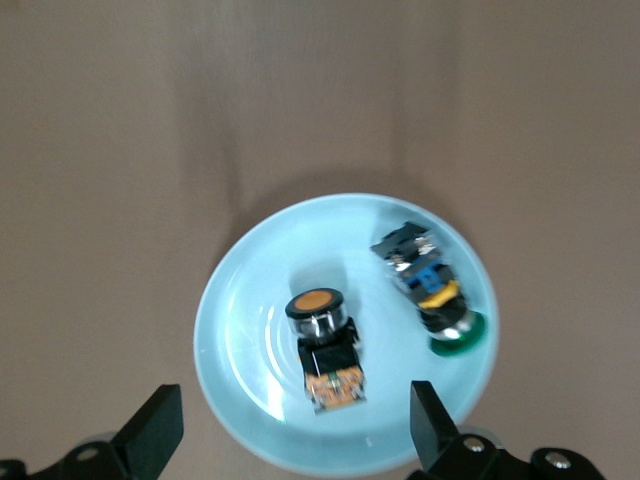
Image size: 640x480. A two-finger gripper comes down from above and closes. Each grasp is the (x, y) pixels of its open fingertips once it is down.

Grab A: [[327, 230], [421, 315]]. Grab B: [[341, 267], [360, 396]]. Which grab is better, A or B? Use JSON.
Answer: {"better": "B", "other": "misses"}

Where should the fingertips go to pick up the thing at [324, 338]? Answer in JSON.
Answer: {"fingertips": [[281, 350], [371, 329]]}

